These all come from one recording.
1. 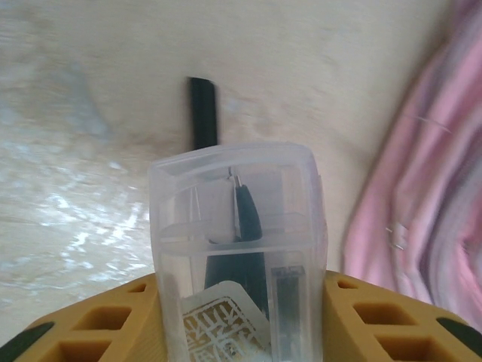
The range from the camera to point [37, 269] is 5.6 inches.
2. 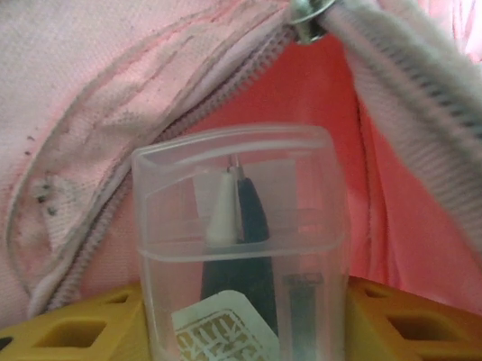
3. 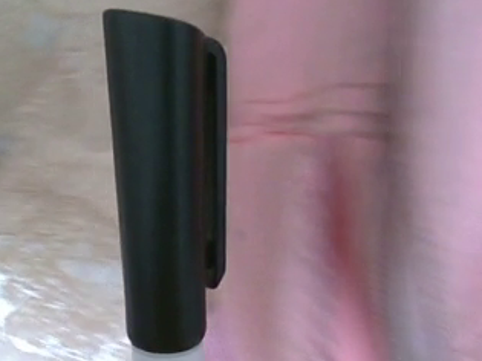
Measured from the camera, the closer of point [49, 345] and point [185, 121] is point [185, 121].
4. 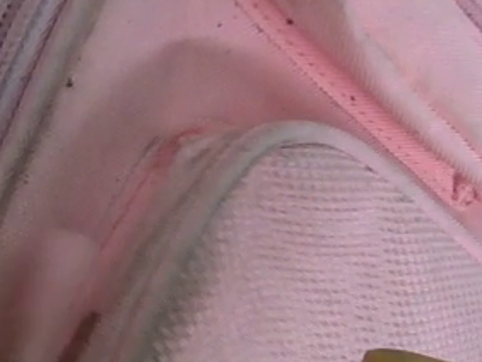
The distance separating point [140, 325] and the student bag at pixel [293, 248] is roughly 1.2 inches.
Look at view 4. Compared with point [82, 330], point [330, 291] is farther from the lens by 0.8 inches.
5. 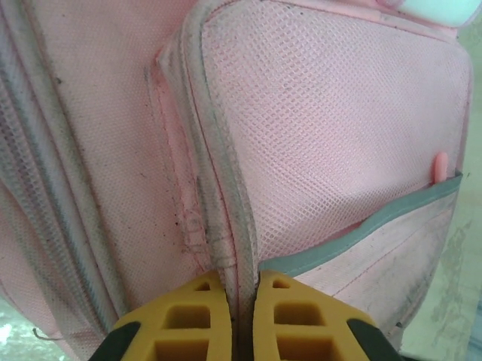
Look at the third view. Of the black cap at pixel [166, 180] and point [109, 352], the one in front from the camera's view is the black cap at pixel [166, 180].
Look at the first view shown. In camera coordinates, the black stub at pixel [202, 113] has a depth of 5.4 inches.
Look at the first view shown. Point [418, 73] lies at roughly 7.1 inches from the camera.
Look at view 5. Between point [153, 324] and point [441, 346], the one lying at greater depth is point [441, 346].
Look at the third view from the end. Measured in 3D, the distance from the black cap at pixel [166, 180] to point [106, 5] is 3.5 inches.
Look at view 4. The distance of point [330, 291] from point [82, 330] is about 1.8 inches.
